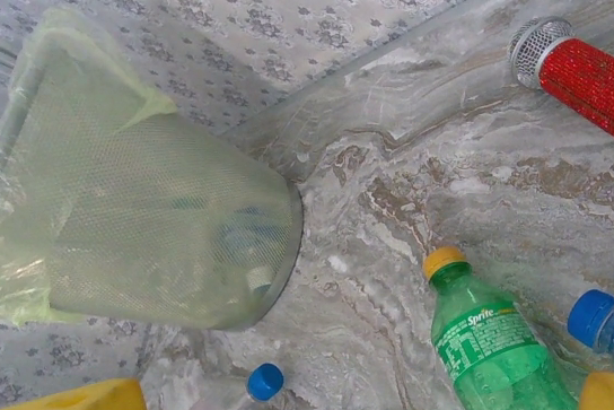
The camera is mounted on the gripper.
Turning the photo 90 degrees so its left edge becomes the bottom, would the green Sprite bottle located at 493,366 be above or below the gripper?
[1] above
[2] below
1
Which half of the picture would contain the part of the bin located at 143,230, left or right, after a flip that keeps the top and bottom edges where they are?
[1] left
[2] right
2
Should the camera swing right or left to bring the bin located at 143,230 toward the centre of the view?
[1] right
[2] left
2
